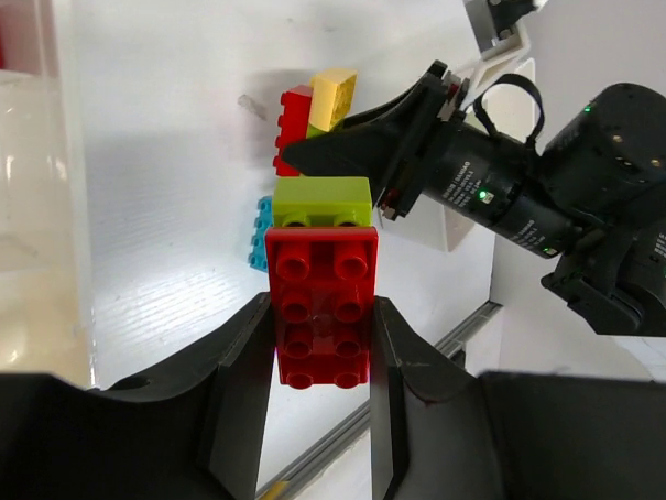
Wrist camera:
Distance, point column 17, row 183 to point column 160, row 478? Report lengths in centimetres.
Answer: 23.8 centimetres
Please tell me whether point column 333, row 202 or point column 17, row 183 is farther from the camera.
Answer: point column 17, row 183
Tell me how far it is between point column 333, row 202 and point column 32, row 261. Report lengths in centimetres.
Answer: 18.1 centimetres
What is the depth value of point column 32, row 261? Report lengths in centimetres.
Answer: 22.3 centimetres
